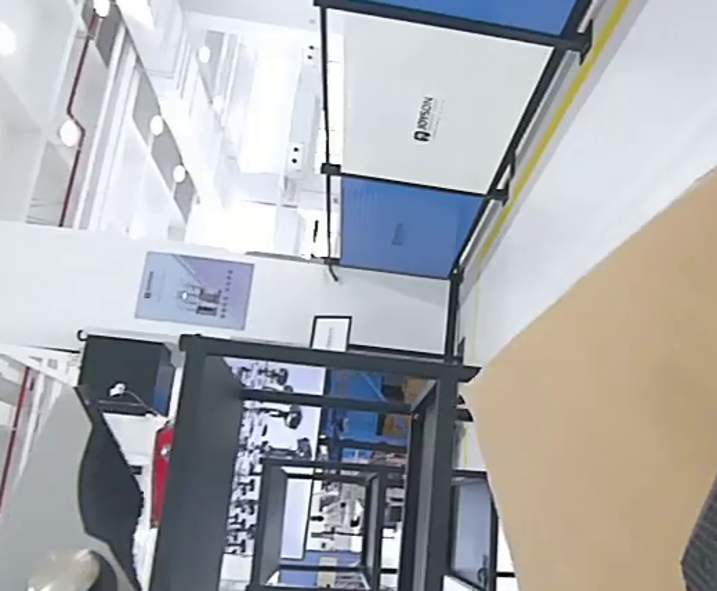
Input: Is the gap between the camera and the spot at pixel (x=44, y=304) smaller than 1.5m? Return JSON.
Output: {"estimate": false}
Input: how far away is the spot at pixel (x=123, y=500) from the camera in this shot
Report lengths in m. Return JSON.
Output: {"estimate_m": 0.10}
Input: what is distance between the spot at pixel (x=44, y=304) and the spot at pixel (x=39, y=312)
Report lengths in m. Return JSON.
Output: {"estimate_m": 0.05}
